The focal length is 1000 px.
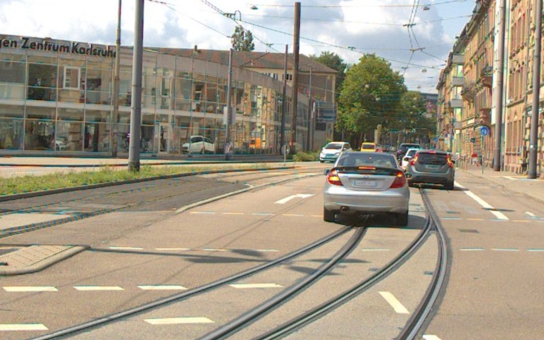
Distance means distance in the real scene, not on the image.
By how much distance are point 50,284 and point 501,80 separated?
69.6 meters

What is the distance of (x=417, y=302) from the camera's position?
32.3 ft

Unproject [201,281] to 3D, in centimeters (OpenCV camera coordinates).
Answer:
(-77, 115, 1089)

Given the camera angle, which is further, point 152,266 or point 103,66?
point 103,66

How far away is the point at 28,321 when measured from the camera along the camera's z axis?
817 cm

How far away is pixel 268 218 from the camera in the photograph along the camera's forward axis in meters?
19.1

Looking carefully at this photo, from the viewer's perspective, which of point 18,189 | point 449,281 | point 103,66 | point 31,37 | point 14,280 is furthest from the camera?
point 103,66

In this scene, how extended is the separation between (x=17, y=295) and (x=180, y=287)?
68.1 inches

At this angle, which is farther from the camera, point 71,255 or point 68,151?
point 68,151

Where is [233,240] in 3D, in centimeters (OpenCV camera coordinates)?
(-59, 101, 1507)

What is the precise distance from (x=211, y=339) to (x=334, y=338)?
97cm

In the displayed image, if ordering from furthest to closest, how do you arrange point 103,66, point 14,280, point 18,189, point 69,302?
point 103,66 → point 18,189 → point 14,280 → point 69,302

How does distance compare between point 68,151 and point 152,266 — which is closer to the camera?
point 152,266

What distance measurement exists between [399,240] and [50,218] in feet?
19.3

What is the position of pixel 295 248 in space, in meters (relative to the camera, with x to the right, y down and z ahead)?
(0.34, 1.06, 14.32)

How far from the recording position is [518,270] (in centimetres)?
1266

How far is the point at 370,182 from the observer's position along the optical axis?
19.2 metres

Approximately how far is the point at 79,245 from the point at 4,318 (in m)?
4.52

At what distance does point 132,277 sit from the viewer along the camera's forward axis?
10.7 metres

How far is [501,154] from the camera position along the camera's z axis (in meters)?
78.0

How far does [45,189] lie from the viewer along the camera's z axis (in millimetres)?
23412

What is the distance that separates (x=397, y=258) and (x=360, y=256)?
1.62 feet

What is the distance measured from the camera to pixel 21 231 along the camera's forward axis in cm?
1485
